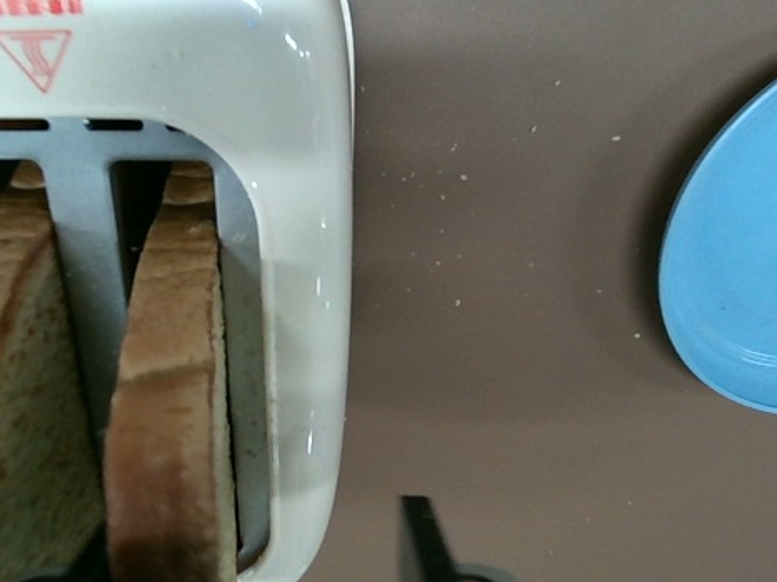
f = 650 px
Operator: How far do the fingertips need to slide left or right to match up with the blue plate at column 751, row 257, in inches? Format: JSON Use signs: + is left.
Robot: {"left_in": -8.9}
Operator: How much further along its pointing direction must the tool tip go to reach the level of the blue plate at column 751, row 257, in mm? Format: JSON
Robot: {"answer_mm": 159}
